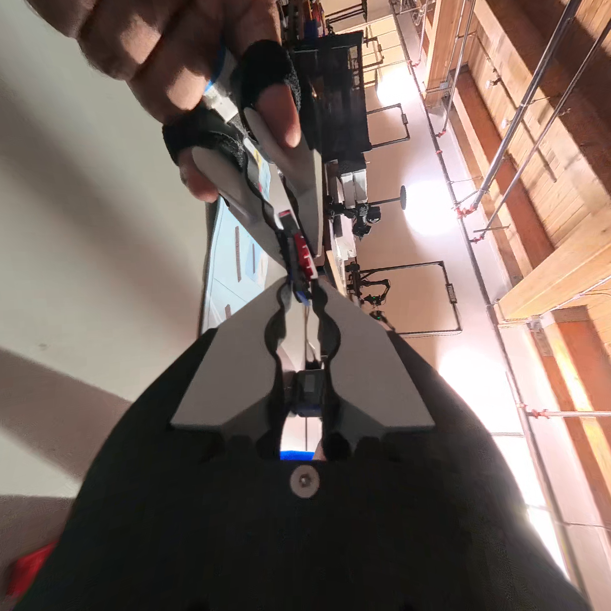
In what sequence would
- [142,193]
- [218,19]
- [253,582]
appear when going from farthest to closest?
[142,193]
[218,19]
[253,582]

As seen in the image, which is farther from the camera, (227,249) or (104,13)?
(227,249)

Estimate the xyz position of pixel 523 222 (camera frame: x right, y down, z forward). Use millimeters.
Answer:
(3000, -1142, 3531)

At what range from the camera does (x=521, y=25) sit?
3.227 meters

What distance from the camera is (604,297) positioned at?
2.706 metres

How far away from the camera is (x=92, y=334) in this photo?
0.432 feet

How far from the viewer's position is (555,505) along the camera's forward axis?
9.238 feet

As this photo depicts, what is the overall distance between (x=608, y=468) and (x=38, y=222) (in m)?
4.242

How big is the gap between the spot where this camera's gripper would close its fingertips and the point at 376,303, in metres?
3.502

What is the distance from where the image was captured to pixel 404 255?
4.259 meters

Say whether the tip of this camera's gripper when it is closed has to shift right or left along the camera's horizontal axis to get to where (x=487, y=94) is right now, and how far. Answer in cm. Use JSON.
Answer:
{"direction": "right", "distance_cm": 305.1}

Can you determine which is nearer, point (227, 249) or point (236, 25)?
point (236, 25)

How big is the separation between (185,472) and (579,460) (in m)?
4.381

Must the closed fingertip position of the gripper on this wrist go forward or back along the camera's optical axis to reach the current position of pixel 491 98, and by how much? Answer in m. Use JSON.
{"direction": "forward", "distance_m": 4.042}

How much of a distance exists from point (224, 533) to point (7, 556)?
4.75 inches

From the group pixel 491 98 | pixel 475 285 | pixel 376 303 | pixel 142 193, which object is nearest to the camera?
pixel 142 193

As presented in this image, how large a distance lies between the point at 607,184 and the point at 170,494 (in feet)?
12.175

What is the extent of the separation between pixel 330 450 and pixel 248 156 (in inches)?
8.95

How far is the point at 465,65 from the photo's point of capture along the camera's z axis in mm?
4762

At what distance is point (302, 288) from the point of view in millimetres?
137

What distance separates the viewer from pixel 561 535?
9.017 feet

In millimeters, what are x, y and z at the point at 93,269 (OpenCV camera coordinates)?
(-112, -19, 136)

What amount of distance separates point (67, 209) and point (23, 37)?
0.075 metres

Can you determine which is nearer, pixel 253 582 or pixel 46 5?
pixel 253 582

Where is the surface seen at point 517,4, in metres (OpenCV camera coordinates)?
(2.786, -3.957, 3.368)

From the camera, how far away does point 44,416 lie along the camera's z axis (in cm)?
10.9

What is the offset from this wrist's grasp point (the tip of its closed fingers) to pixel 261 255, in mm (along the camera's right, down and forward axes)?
(-60, -56, 207)
